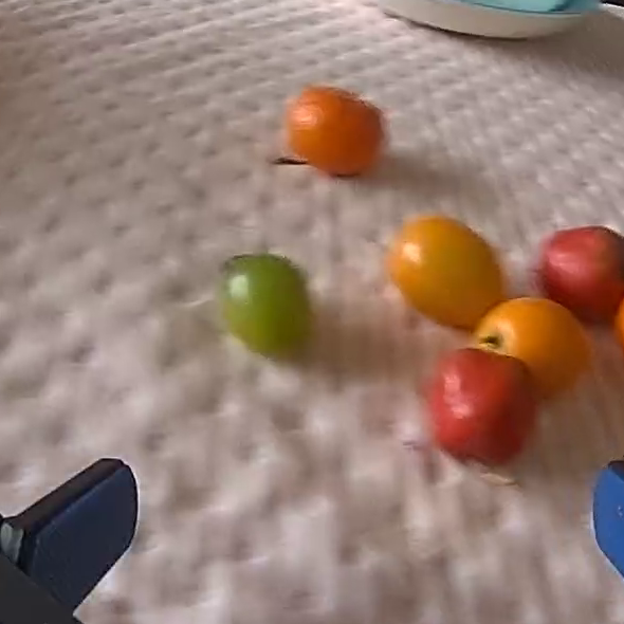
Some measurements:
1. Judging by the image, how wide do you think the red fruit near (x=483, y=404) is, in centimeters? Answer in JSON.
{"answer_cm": 3.0}
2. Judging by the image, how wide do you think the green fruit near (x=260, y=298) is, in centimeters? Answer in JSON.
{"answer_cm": 2.7}
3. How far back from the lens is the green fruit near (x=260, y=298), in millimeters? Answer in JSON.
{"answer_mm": 224}
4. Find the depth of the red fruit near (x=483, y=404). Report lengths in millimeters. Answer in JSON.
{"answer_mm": 204}
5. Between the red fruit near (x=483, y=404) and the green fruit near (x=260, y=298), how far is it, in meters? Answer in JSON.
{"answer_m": 0.070}
